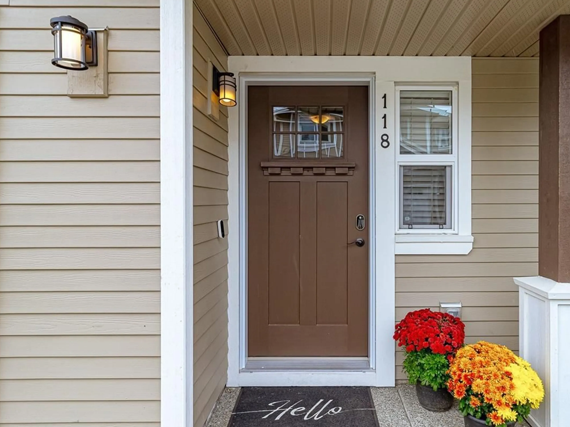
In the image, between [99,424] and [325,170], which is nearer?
[99,424]

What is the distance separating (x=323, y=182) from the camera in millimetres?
2802

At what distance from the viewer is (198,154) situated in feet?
6.90

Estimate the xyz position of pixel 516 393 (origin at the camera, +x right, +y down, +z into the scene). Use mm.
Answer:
(1096, 855, 1696)

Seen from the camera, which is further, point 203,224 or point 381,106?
point 381,106

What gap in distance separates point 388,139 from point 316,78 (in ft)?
2.20

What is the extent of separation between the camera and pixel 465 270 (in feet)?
8.38

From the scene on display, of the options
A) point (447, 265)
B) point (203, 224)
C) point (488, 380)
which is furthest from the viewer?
point (447, 265)

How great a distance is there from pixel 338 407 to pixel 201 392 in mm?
841

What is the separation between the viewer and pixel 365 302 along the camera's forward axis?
2771 millimetres

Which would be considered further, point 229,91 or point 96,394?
point 229,91

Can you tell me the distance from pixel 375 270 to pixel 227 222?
1.07m

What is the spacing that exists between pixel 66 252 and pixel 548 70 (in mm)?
2665

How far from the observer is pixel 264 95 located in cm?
287

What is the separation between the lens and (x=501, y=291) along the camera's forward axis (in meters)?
2.53

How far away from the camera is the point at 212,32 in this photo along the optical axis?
2350mm

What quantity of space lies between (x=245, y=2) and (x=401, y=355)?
2.36 metres

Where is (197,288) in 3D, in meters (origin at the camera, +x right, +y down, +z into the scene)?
(-0.45, 0.39, 2.06)

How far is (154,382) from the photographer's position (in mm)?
1850

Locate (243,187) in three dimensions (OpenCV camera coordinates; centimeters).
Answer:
(-29, -18, 278)

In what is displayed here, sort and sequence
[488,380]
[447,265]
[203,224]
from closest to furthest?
[488,380], [203,224], [447,265]

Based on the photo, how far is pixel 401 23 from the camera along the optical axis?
2.17m

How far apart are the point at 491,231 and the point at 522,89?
1.01 metres
